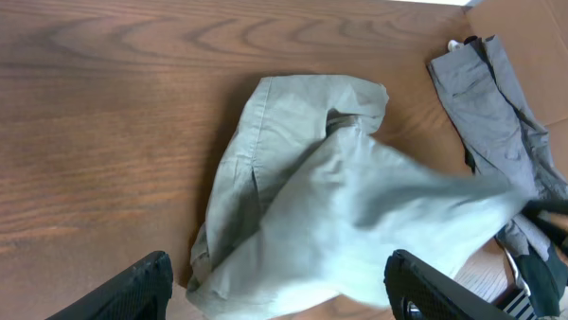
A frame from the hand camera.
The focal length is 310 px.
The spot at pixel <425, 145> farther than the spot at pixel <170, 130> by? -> 25cm
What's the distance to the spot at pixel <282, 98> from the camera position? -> 44cm
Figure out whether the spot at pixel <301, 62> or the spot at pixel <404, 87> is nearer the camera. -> the spot at pixel <301, 62>
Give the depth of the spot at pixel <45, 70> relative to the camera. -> 38cm
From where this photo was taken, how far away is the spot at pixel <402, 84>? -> 70cm
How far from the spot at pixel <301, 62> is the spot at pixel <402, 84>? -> 27cm
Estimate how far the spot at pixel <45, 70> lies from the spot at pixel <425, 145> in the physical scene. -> 69cm
